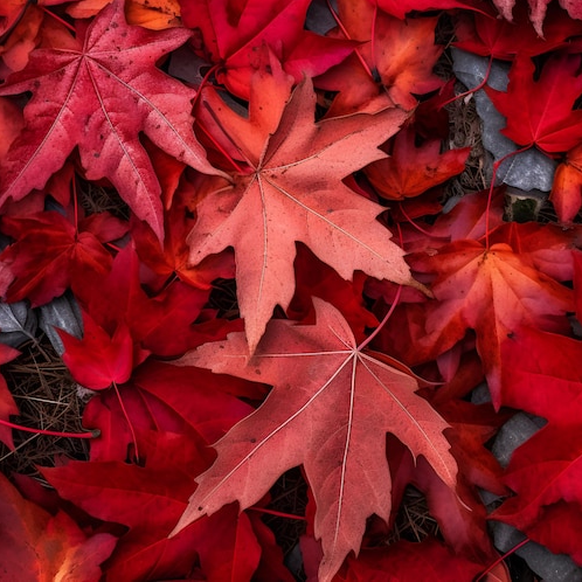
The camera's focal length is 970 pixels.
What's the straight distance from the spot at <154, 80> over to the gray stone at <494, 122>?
roughly 14 centimeters
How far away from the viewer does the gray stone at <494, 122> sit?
39 centimeters.
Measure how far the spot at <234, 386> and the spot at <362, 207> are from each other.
Just about 9 centimeters.
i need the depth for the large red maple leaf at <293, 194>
Estimated at 35 centimeters.
